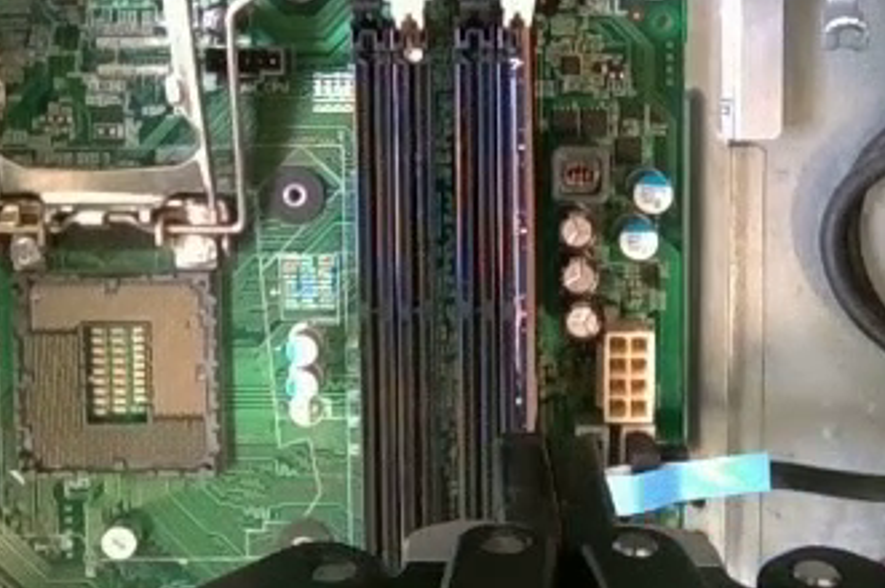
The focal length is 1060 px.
**Question:** How far is the bare processor socket at (x=124, y=370) to the ram at (x=495, y=263)? Roughly is fine. Spell it out.
**Answer:** three inches

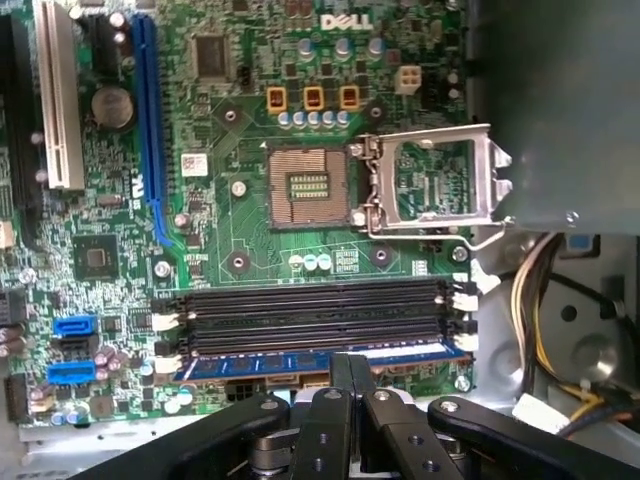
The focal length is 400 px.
**Question:** How far is the ram at (x=320, y=360) to the square chip socket at (x=311, y=185)? Roughly is fine. Spell it out.
**Answer:** three inches

